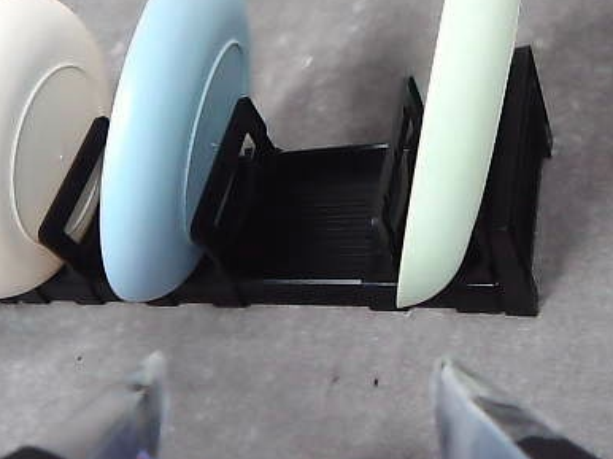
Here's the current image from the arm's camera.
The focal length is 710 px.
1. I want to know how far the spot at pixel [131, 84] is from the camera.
321mm
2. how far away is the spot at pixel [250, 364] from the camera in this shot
431mm
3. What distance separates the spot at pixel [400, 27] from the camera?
556mm
